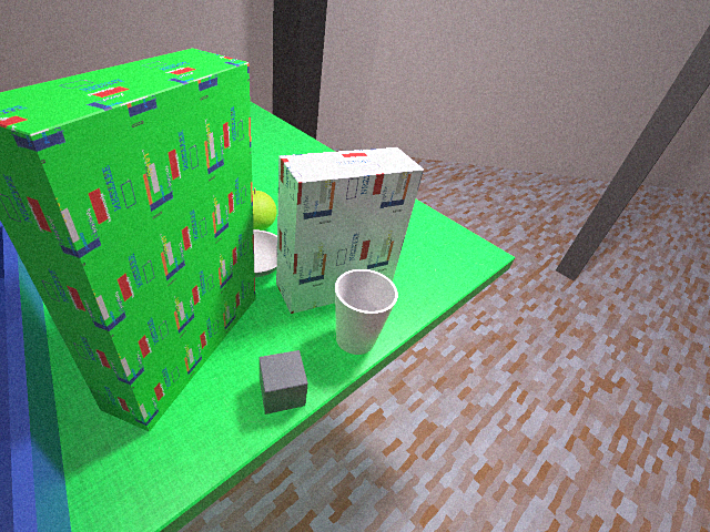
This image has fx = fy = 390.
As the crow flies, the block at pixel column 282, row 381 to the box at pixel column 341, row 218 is 7.4 in.
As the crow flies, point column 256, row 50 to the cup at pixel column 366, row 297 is 97.7 in.
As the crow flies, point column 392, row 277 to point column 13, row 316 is 16.6 in.
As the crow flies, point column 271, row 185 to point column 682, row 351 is 77.7 in.
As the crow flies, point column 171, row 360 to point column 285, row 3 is 74.0 in.
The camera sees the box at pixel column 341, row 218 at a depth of 17.4 in.
